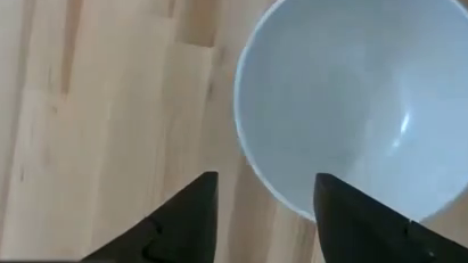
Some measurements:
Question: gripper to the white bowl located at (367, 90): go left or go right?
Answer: right

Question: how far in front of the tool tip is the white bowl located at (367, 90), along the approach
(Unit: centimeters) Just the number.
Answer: 16.7

